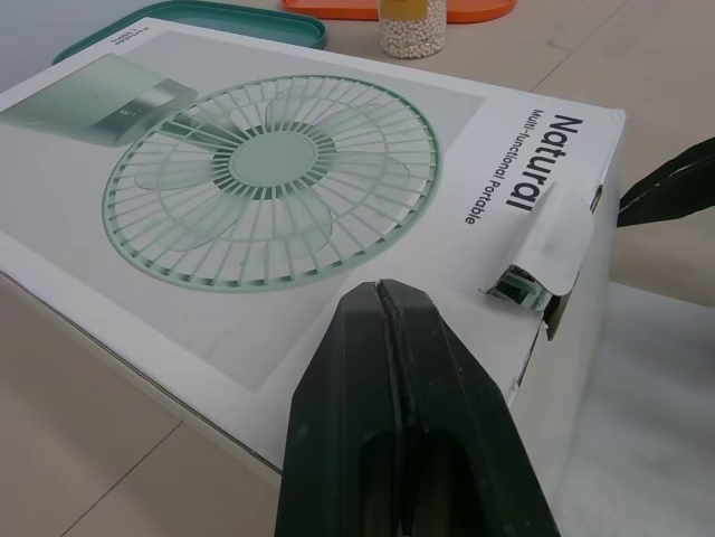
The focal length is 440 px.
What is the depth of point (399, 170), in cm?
13.6
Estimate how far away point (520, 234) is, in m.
0.11
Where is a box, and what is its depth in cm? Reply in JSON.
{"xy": [207, 184], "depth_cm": 14.0}
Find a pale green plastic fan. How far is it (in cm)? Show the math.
Pixel: (272, 185)
Edges: (104, 217), (438, 150)
Span in the image = √((438 − 104)² + (217 − 150)²) = 341 px
True span ≈ 10.5 cm
Distance = focal length × true span / span in the image = 440 × 10.5 / 341 = 13.5 cm
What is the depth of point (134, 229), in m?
0.13
